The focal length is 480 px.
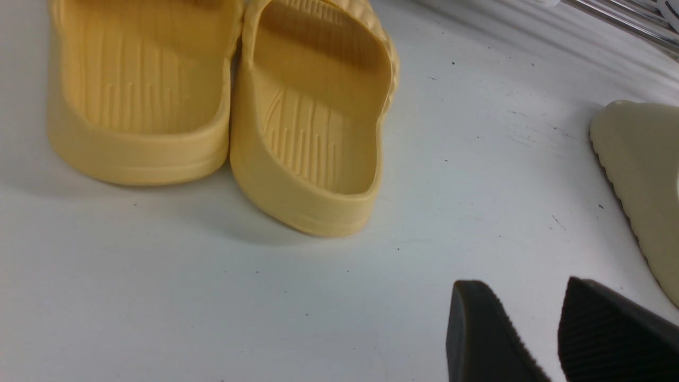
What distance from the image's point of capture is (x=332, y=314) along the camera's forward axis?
24.7 centimetres

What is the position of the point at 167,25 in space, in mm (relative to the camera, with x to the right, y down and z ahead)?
(-109, -108, 301)

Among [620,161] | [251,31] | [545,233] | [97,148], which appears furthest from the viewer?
[620,161]

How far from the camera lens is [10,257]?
0.207m

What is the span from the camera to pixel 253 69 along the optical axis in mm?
274

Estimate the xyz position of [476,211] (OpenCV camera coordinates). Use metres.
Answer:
(0.096, 0.010, 0.342)

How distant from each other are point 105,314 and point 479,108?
1.130ft

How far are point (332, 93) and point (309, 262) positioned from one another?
4.79 inches

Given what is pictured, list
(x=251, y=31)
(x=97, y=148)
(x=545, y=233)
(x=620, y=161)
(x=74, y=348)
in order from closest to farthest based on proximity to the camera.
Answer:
(x=74, y=348) → (x=97, y=148) → (x=251, y=31) → (x=545, y=233) → (x=620, y=161)

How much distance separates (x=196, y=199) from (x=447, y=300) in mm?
154

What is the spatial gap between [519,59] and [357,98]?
29.2cm

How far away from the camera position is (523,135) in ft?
1.417

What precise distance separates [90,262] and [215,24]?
0.167 meters

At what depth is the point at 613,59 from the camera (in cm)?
64.4

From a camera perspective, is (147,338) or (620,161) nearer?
(147,338)

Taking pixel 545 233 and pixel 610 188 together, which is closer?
pixel 545 233

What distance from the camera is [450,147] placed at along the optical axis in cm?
37.9

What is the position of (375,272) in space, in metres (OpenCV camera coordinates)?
(0.020, 0.044, 0.274)

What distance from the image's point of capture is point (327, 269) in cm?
26.3

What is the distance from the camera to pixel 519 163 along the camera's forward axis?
401mm

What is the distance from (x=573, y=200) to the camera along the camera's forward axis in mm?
397

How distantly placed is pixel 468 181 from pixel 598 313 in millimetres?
261

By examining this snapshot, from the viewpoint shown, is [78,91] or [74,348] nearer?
[74,348]
